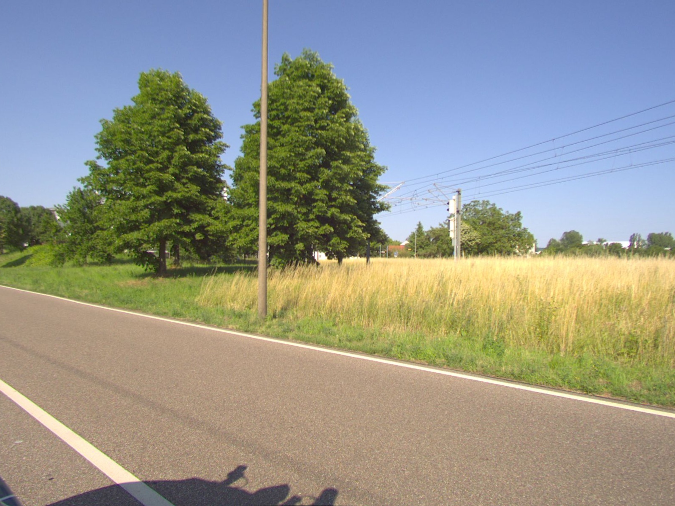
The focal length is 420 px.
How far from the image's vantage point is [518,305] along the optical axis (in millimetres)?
8364

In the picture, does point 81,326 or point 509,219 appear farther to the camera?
point 509,219

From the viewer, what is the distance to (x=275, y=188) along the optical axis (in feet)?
59.4

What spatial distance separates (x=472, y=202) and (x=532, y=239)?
11.4 metres

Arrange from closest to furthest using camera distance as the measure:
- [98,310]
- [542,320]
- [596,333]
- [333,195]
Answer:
[596,333] → [542,320] → [98,310] → [333,195]

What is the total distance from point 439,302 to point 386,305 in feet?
3.42

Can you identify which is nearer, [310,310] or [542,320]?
[542,320]

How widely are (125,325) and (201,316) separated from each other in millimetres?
1825

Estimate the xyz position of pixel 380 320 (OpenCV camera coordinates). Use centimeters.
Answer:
(85, 132, 854)

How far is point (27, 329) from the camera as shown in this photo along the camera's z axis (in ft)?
28.8

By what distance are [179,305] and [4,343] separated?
5.86 metres

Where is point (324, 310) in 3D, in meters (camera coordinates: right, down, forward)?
(-0.33, 1.33, 9.94)

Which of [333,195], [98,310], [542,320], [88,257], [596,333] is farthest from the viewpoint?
[88,257]

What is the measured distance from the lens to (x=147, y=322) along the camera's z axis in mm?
9851

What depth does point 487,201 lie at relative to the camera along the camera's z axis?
75664 millimetres

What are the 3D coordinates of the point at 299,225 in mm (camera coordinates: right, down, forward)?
(-1581, -1109, 17373)

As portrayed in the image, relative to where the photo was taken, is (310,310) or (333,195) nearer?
(310,310)

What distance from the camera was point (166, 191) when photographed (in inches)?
776

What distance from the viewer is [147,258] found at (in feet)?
66.5

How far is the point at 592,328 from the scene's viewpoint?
21.6 ft

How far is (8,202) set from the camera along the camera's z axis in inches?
2733

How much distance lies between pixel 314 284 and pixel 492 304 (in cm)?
545

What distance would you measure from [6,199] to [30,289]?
217 ft
